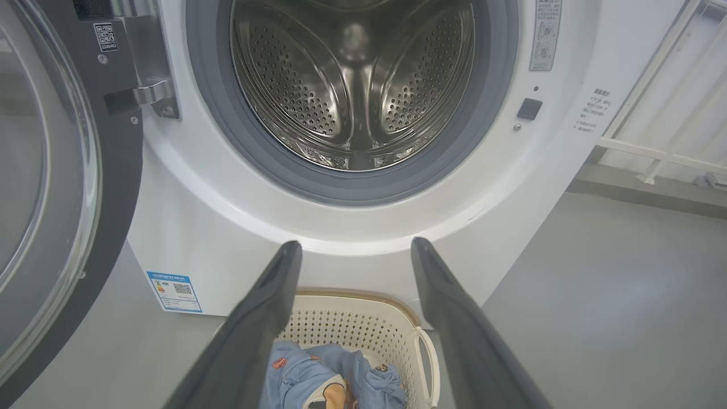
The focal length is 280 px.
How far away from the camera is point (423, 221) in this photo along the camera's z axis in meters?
0.39

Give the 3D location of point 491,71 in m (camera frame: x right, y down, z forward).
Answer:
(0.129, -0.129, 0.278)

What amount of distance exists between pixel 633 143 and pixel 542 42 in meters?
1.33

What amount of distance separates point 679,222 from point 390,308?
150.3cm

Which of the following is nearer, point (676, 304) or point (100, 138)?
point (100, 138)

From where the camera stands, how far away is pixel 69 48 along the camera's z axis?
0.569ft

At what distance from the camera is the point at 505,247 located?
410mm

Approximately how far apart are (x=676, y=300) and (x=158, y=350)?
1261mm

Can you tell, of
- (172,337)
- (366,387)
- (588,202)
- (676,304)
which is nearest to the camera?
(366,387)

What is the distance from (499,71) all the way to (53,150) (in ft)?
1.21

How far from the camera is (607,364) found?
559mm

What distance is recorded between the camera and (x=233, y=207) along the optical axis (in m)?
0.36

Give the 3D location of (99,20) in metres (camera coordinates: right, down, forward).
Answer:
(-0.192, -0.131, 0.193)

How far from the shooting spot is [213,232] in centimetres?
37.0

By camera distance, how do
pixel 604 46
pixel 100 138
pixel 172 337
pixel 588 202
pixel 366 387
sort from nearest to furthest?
pixel 100 138
pixel 604 46
pixel 366 387
pixel 172 337
pixel 588 202

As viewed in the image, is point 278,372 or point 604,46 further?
point 278,372

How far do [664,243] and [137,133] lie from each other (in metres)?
1.53

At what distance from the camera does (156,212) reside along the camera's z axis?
347mm

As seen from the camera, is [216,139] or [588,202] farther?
[588,202]

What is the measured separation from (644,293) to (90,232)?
3.842 feet

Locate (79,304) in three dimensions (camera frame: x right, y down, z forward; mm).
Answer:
(-240, 89, 229)

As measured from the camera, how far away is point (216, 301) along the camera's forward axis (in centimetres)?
45.7

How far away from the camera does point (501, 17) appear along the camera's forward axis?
25.0 centimetres
